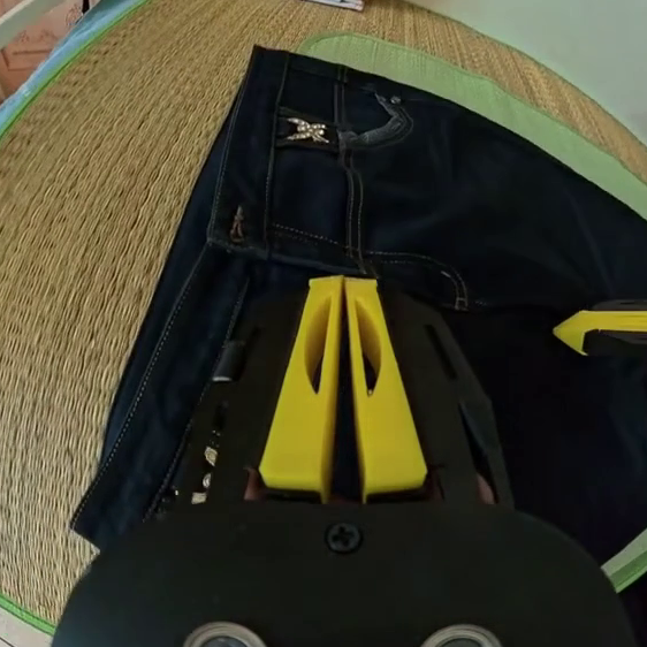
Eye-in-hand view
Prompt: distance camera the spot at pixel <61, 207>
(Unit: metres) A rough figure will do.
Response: 0.27 m

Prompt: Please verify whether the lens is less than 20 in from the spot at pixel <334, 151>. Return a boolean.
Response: true

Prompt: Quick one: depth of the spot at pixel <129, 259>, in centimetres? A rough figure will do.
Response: 28 cm

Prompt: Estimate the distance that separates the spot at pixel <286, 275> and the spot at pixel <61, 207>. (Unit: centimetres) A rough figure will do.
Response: 27 cm

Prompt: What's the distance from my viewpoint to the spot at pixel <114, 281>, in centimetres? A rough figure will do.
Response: 27 cm

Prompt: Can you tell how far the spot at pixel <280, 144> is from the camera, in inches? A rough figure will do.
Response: 12 in

